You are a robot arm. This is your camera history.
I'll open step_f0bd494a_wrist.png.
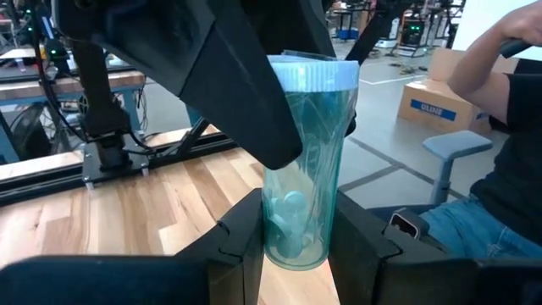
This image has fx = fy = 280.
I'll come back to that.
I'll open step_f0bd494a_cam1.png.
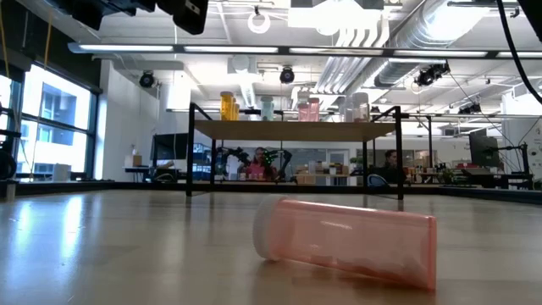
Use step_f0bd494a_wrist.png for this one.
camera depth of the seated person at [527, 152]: 24 inches.
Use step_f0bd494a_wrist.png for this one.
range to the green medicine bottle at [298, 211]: 3 inches.
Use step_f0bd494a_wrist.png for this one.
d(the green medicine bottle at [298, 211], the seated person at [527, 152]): 30 inches.
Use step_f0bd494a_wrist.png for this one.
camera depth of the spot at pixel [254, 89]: 3 inches.
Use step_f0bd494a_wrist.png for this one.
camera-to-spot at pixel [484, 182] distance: 28 inches.
